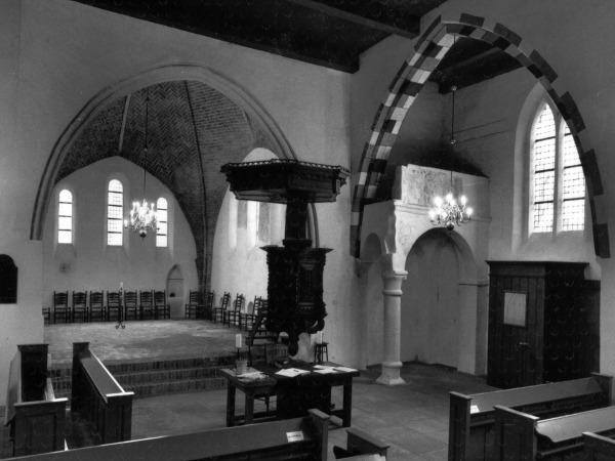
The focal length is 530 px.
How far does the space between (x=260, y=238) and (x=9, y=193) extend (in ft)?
25.0

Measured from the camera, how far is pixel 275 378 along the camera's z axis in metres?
6.60

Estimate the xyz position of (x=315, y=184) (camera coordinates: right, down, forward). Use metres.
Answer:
(0.09, -0.53, 6.15)

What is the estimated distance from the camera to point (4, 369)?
7.84m

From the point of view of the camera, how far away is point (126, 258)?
16.9 metres

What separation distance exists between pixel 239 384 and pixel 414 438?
2427 millimetres

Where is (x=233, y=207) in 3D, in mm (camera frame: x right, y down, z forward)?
(-2279, -707, 16297)

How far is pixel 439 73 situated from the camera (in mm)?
11750

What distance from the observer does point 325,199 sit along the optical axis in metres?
7.10

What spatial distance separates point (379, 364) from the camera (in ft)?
39.5

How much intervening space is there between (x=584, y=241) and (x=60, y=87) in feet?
30.2

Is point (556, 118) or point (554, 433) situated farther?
point (556, 118)

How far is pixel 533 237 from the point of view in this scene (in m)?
10.5

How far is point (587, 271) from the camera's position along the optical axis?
30.5 ft

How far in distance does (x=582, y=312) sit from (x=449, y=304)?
3.20 m

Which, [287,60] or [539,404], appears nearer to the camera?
[539,404]

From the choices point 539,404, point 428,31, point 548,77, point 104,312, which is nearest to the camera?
point 539,404

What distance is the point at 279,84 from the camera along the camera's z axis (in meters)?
10.5

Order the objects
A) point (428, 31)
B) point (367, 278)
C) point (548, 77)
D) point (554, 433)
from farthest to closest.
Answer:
point (367, 278) → point (428, 31) → point (548, 77) → point (554, 433)

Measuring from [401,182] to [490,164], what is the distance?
234 centimetres

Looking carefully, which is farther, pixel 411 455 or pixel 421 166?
pixel 421 166

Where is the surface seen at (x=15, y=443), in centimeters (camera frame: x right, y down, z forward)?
(-241, 176, 439)

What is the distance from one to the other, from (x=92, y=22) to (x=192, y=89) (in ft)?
14.3
